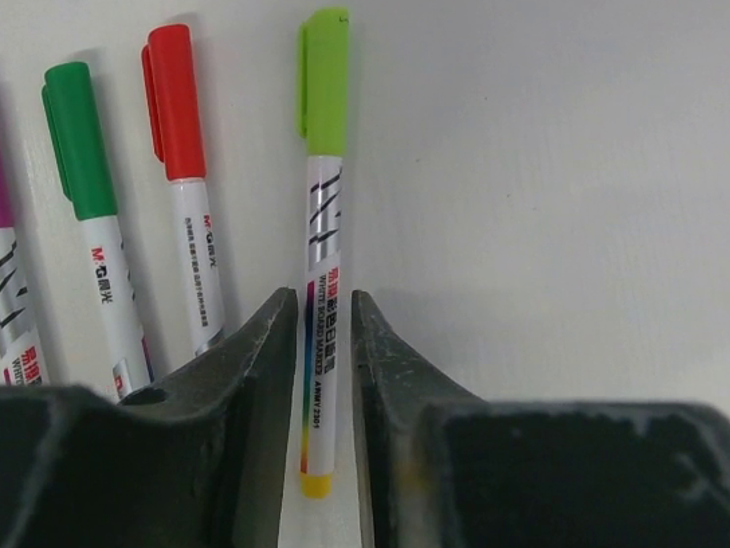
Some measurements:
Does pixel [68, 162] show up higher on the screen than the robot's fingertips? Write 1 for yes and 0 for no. 1.
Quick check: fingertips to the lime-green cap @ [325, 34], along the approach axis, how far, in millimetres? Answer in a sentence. The lime-green cap @ [325, 34] lies ahead of the gripper tips, along the gripper axis, by 58 mm.
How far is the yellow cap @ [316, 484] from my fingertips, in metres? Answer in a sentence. The yellow cap @ [316, 484] sits 0.055 m from the gripper's fingertips.
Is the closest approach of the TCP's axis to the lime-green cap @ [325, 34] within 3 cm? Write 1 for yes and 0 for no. 0
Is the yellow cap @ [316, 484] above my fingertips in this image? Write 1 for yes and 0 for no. 0.
